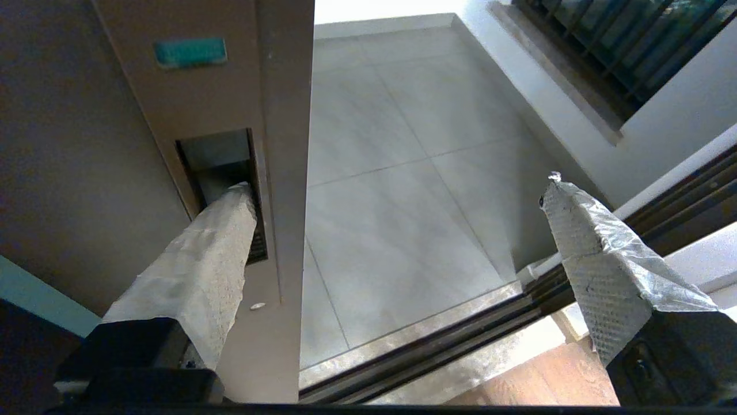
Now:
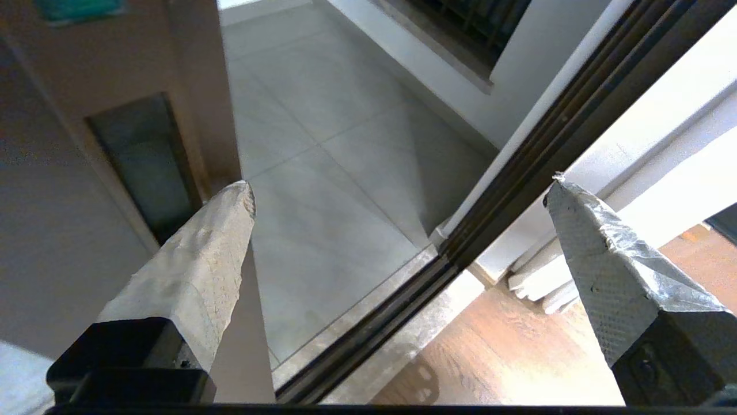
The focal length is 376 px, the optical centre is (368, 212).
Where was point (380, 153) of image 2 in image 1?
[486, 180]
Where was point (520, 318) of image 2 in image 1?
[597, 384]
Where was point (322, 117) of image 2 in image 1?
[437, 134]
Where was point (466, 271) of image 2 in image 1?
[549, 317]
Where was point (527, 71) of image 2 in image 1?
[666, 130]
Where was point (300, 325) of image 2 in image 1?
[374, 320]
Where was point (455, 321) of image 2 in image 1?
[527, 364]
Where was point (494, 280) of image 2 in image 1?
[578, 335]
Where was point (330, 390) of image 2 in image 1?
[389, 389]
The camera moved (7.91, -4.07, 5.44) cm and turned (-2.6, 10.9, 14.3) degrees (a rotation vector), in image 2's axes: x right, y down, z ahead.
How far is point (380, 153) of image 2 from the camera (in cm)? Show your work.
In image 1: (486, 180)
Lens distortion: small
Corrected for the turn = (486, 180) rotated by (2.6, -10.9, -14.3) degrees = (399, 146)
Parallax in x = 399 - 380 = 19 px
Pixels from centre = 399 - 368 = 31 px
Depth = (focal length · move right - pixels from centre · move ahead) / parallax = (376 · 7.91 - 31 · 5.44) / 19 = (2974.16 - 168.64) / 19 = 2805.52 / 19 = 147.7 cm
